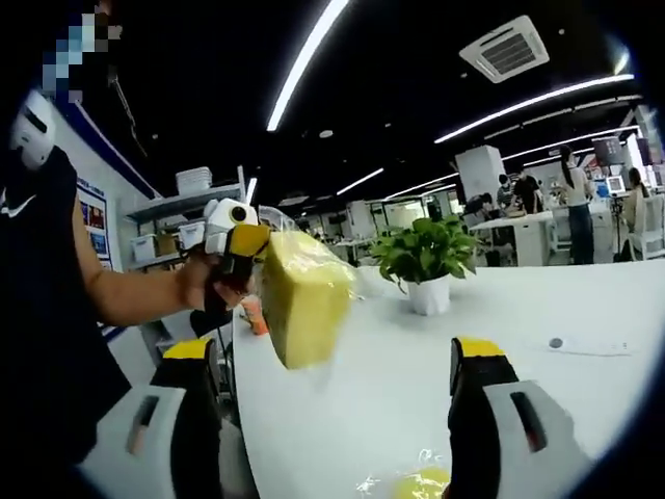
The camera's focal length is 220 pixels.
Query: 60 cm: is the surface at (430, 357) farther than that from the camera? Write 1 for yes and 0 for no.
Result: 0
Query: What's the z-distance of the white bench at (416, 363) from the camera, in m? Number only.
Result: 0.431
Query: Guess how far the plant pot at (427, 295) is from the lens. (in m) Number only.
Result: 0.637
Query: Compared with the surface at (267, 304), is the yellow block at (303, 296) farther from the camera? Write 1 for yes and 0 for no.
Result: 0
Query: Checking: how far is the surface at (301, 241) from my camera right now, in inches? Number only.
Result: 5.8
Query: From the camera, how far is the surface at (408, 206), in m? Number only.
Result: 5.457
